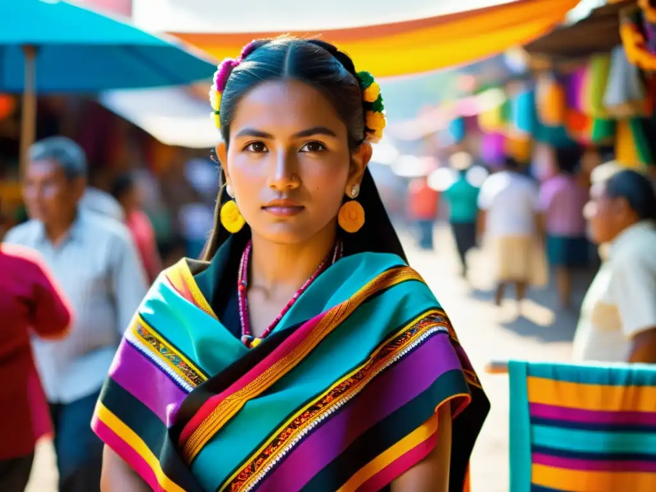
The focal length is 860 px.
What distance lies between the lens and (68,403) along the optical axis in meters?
3.85

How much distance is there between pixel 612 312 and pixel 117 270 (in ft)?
7.54

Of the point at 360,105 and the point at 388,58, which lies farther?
the point at 388,58

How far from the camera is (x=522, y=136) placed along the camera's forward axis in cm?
1226

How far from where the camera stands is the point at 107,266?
405 cm

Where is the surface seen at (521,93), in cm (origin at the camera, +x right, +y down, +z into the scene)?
(259, -204, 1153)

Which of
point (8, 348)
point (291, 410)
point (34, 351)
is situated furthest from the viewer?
point (34, 351)

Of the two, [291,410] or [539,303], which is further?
[539,303]

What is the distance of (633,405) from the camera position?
2.62 m

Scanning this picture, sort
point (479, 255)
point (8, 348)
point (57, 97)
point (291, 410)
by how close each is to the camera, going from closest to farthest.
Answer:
point (291, 410) → point (8, 348) → point (57, 97) → point (479, 255)

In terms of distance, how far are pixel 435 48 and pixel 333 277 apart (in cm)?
287

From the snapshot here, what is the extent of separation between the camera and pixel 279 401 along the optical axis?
6.13ft

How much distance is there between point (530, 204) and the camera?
10.4 m

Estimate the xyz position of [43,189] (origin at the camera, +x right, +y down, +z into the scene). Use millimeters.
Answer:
(-1354, -270, 4105)

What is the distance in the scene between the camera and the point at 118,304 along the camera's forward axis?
4.06 meters

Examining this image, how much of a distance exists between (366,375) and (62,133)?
1003 cm

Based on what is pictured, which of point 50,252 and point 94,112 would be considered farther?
point 94,112

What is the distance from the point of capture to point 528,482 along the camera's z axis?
2672 millimetres

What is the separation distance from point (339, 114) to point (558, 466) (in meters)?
1.36

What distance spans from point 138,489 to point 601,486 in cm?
142

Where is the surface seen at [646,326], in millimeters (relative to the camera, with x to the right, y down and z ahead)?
(1343, 339, 3629)

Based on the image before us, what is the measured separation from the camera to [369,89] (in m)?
2.11

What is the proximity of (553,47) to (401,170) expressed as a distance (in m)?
26.5
